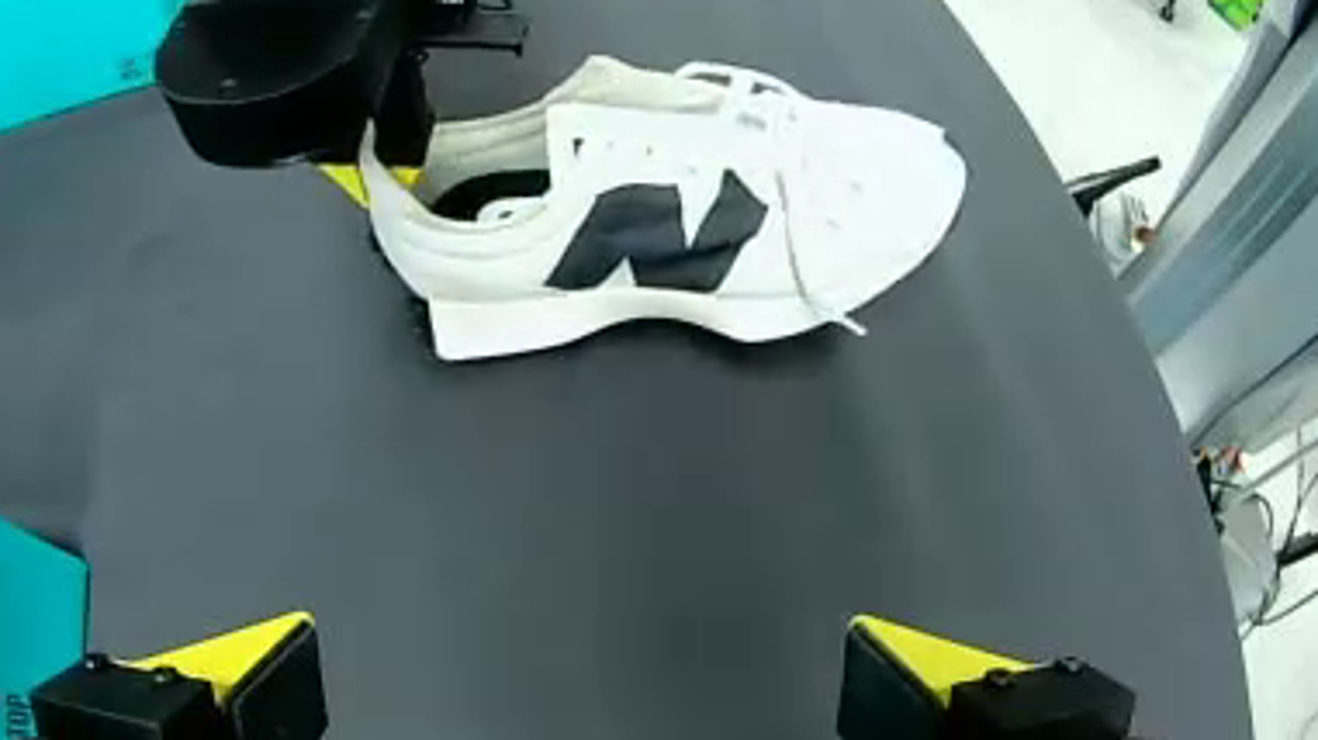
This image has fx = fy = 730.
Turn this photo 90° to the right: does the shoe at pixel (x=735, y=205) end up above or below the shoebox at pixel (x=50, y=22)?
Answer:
Below
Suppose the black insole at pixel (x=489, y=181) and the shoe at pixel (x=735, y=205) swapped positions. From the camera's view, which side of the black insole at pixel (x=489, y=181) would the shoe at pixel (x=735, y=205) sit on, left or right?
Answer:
Left
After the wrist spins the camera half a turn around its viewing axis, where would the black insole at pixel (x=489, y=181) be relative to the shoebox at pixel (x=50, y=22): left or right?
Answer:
Left
